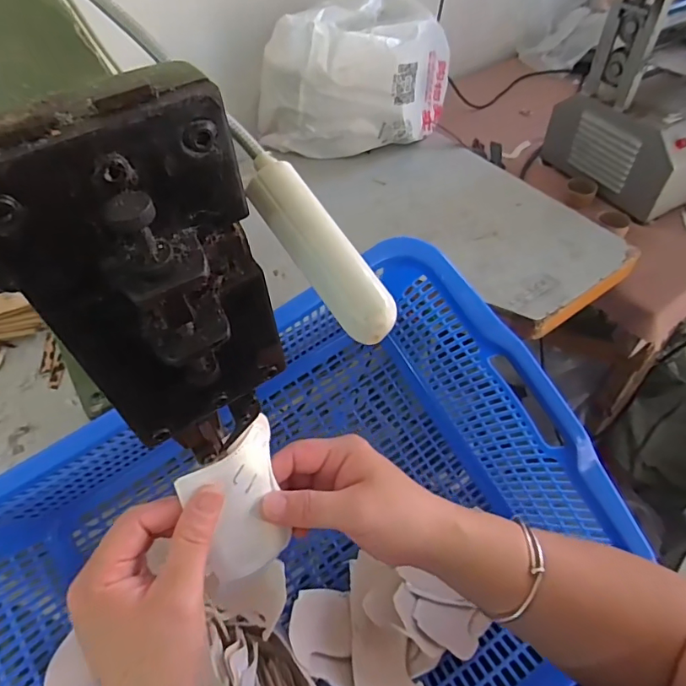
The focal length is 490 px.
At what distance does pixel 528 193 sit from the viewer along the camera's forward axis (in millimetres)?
629

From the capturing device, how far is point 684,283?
62.4 cm

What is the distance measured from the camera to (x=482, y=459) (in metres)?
0.576

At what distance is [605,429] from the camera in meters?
0.937

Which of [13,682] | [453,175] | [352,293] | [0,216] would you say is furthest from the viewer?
[453,175]

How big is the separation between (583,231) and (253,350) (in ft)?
1.678

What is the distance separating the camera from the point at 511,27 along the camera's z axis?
0.984 m

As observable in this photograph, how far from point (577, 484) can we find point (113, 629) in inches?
15.19

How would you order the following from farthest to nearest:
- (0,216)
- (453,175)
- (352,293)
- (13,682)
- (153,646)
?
(453,175) > (13,682) > (153,646) > (352,293) > (0,216)

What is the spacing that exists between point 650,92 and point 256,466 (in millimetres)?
679

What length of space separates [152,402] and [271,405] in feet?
1.220

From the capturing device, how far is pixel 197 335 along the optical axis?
0.177 metres

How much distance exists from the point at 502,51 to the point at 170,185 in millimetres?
1115

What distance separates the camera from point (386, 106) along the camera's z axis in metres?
0.643

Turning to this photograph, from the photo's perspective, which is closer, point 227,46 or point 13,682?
point 13,682

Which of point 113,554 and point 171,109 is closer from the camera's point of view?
point 171,109

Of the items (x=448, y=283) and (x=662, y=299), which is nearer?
(x=448, y=283)

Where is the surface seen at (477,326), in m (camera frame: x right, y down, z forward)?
(0.128, -0.017, 0.462)

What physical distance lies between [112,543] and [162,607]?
4.2 cm

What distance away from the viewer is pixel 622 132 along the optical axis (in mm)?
623

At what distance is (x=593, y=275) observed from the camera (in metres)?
0.547

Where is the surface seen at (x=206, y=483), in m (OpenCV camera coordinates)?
(-0.078, 0.079, 0.286)

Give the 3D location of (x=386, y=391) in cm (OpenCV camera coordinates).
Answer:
(5.2, 5.7, 59.5)
